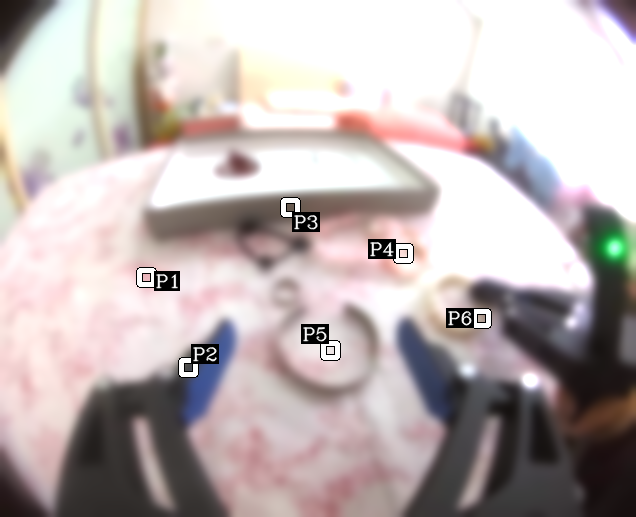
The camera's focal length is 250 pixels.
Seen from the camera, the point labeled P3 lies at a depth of 22.0 centimeters.
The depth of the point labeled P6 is 17.2 centimeters.
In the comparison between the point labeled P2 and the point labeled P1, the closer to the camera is the point labeled P2.
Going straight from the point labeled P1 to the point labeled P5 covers 15.7 centimeters.
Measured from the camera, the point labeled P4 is 22.5 centimeters away.
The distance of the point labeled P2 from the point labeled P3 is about 17.5 centimeters.
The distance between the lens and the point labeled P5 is 15.1 centimeters.
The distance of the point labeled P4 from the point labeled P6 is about 9.8 centimeters.
